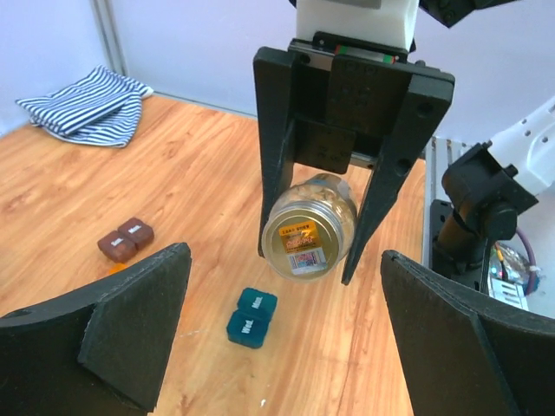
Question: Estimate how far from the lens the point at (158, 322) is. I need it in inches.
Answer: 4.5 in

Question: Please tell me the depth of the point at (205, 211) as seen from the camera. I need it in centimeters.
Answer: 48.7 cm

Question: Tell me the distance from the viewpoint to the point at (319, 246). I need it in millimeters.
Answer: 162 mm

